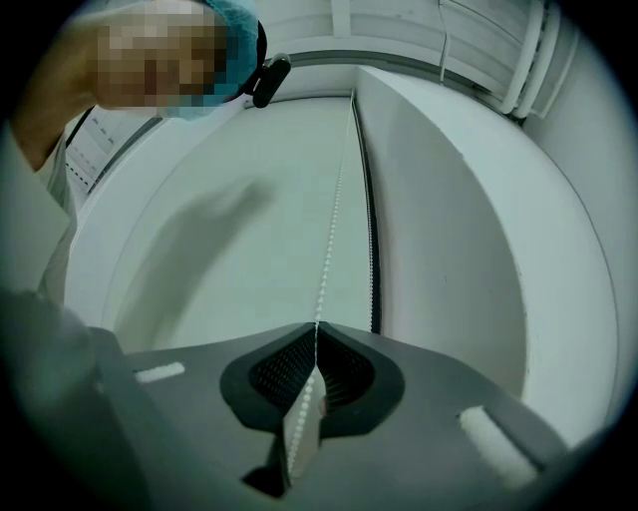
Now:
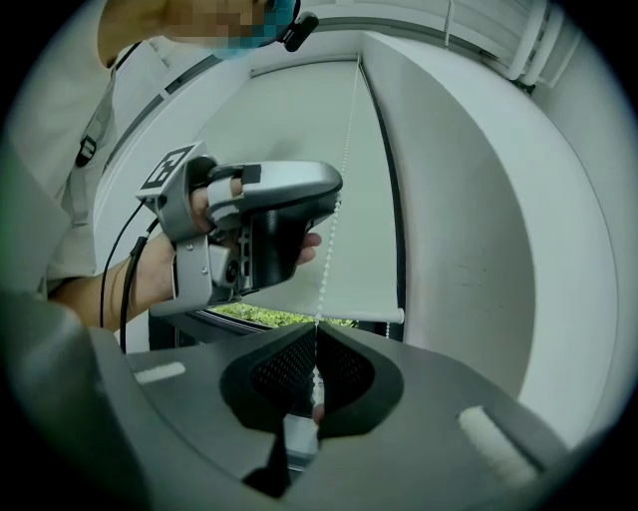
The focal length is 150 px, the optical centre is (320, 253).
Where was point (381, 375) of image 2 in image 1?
on the gripper
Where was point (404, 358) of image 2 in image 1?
on the gripper
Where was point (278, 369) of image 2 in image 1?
on the gripper
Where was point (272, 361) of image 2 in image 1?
on the gripper
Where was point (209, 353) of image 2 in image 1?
on the gripper
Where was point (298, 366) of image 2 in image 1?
on the gripper
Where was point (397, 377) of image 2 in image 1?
on the gripper
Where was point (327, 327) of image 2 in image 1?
on the gripper
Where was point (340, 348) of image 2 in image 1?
on the gripper
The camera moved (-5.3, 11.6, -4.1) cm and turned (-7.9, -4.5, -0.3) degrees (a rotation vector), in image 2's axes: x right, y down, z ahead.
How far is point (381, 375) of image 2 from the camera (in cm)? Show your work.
Same point in image 1: it moves with the camera, so can't triangulate
Depth ~ 4.7 cm
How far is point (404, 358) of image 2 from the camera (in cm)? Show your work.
Same point in image 1: it moves with the camera, so can't triangulate
Depth ~ 5.6 cm
